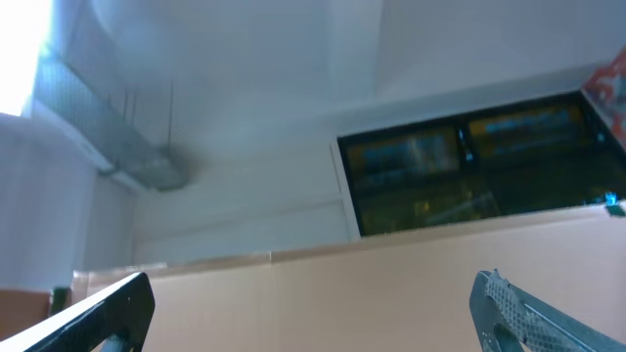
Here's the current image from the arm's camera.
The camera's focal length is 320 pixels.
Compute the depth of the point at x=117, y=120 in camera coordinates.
1898 mm

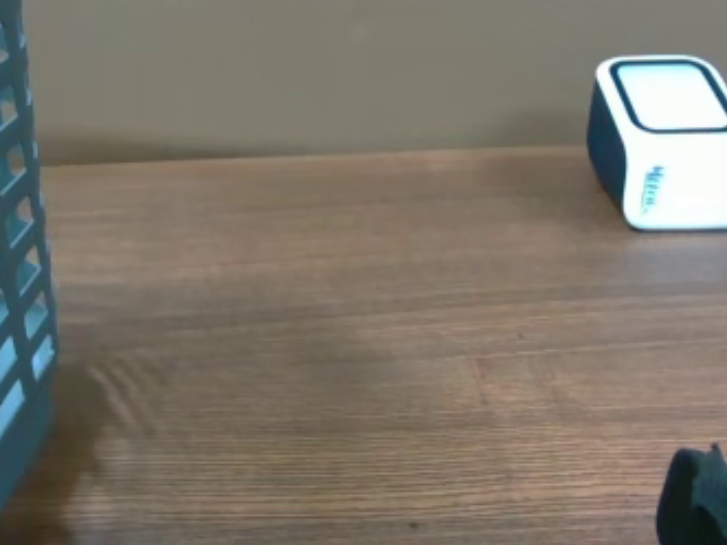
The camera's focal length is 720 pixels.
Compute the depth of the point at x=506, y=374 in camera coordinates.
379 mm

